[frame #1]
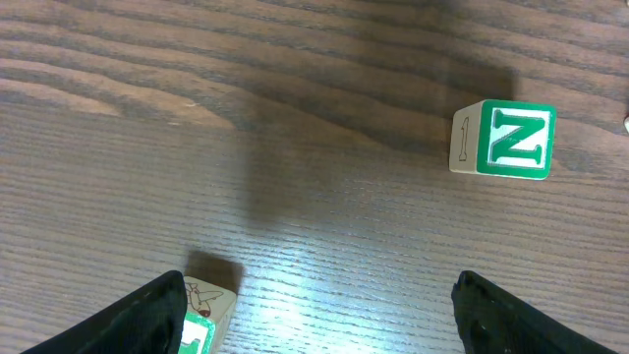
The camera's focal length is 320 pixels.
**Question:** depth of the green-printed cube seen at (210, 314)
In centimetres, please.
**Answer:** Roughly 13.7 centimeters.

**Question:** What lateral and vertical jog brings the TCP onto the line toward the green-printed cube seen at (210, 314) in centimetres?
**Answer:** Left by 4.5 centimeters and down by 4.1 centimeters.

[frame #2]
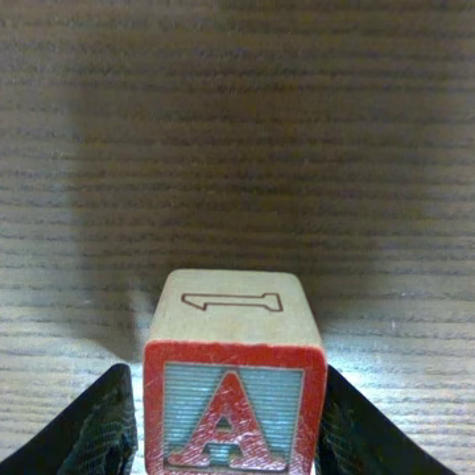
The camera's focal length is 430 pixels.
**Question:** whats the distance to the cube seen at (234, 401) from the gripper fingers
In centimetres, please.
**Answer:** Roughly 2.5 centimeters.

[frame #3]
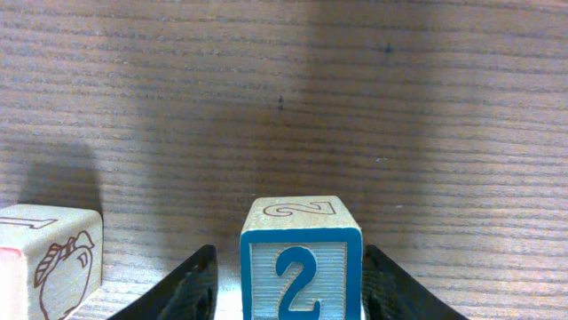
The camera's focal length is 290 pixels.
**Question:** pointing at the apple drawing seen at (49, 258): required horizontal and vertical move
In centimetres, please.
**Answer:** Left by 6.2 centimeters and up by 1.6 centimeters.

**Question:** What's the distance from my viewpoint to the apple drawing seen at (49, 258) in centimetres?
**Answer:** Roughly 7.5 centimeters.

